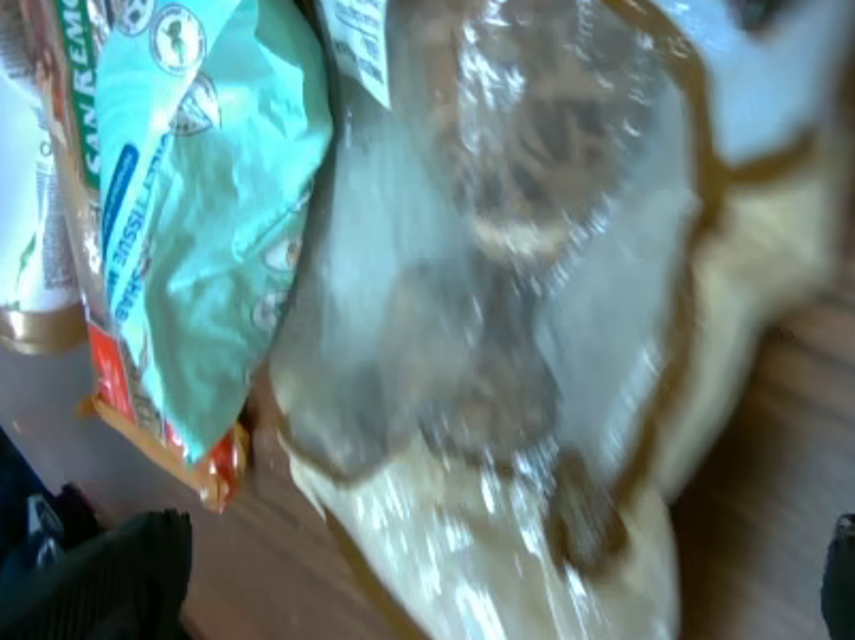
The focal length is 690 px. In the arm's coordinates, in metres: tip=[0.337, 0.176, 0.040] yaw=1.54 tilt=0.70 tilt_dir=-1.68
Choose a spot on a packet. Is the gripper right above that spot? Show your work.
Packet: at (529, 355)
Going straight down, the gripper lands at: (588, 479)
Offset right in the image: about -0.014 m
Offset up in the image: about 0.016 m
Image right, in the arm's axes = (cos(yaw), sin(yaw)) = (cos(1.54), sin(1.54)) = (0.031, 1.000)
Image up, in the arm's axes = (-sin(yaw), cos(yaw)) = (-1.000, 0.031)
Move = offset right * image right + offset up * image up = -0.014 * (0.031, 1.000) + 0.016 * (-1.000, 0.031) = (-0.016, -0.014) m
Target = tip + move = (0.337, 0.176) + (-0.016, -0.014) = (0.321, 0.162) m
Length of the move = sqrt((-0.016)^2 + (-0.014)^2) = 0.021 m
Lined up (within 0.02 m)? 0.021 >= 0.02, so no
